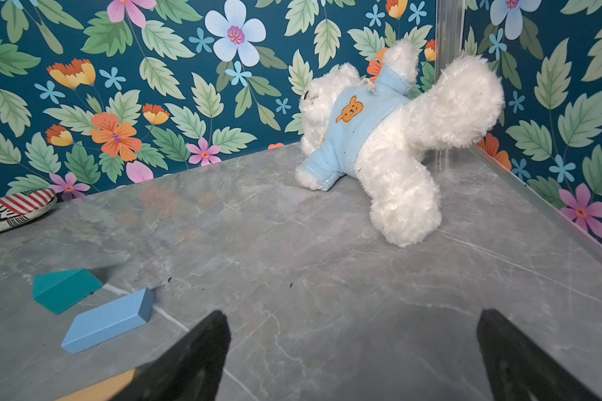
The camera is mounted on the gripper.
Q1. Estimate from the photo: is the light blue block at column 121, row 315 more than 400 mm from the gripper's fingertips in a straight line? Answer yes or no.
A1. No.

Q2. Vertical direction only, in the image: which way is the tan block at column 93, row 393 from the light blue block at column 121, row 315, up or down?
A2. Down.

Q3. State which side of the image the tan block at column 93, row 393 should be moved toward to align with the gripper.
A3. Right.

Q4. In camera terms, the target is the light blue block at column 121, row 315: what left/right, up/down and forward/back move should the teal triangle at column 47, row 280 make to get there?
A4. 102 mm to the right, then 18 mm down, then 31 mm back.

